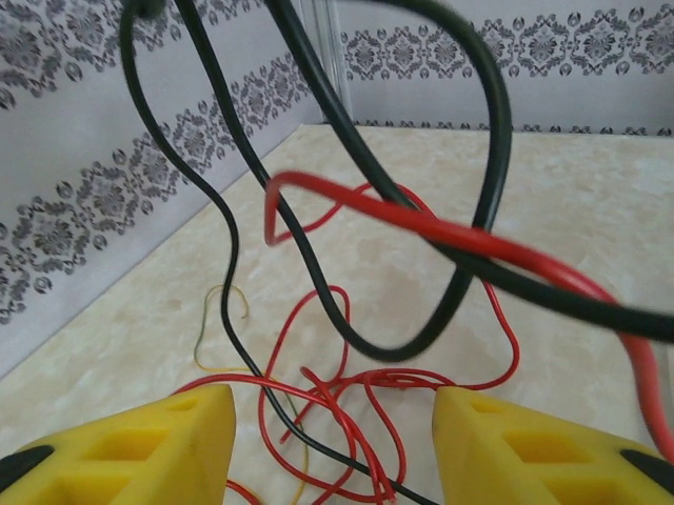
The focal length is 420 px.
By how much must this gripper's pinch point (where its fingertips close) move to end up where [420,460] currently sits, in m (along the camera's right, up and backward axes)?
(0.048, -0.076, -0.129)

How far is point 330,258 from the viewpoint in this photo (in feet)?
1.217

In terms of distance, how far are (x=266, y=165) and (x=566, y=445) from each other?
50.8cm

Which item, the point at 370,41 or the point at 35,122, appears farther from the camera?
the point at 370,41

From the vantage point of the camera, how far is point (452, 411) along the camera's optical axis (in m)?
0.081

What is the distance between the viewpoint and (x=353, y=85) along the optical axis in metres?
0.651

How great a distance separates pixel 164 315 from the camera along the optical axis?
0.349m

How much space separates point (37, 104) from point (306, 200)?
250mm

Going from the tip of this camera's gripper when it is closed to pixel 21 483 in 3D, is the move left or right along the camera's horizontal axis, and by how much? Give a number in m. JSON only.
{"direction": "left", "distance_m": 0.043}

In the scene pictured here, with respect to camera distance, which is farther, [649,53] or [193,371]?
[649,53]

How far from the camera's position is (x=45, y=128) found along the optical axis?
326 millimetres

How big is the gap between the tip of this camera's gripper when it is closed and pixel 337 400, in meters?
0.175

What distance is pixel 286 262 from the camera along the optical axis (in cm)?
37.6

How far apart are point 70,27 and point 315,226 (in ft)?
0.858

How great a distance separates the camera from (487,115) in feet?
1.913

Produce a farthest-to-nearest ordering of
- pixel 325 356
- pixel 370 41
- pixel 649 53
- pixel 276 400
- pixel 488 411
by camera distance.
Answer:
1. pixel 370 41
2. pixel 649 53
3. pixel 325 356
4. pixel 276 400
5. pixel 488 411

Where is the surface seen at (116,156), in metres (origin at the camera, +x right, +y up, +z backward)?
(-0.198, 0.092, -0.381)

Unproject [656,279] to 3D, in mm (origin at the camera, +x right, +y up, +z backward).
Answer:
(230, -16, -289)

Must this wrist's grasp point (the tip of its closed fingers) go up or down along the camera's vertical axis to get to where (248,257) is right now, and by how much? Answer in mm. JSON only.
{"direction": "up", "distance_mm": 33}

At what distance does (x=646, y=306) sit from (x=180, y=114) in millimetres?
444

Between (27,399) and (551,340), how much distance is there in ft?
1.221

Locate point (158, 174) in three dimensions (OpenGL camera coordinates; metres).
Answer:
(-0.176, 0.084, -0.424)

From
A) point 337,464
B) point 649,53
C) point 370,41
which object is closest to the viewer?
point 337,464

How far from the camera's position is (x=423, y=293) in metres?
0.319

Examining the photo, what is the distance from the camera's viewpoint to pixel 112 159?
37.8 cm

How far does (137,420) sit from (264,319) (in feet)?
0.832

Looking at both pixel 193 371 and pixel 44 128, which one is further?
pixel 44 128
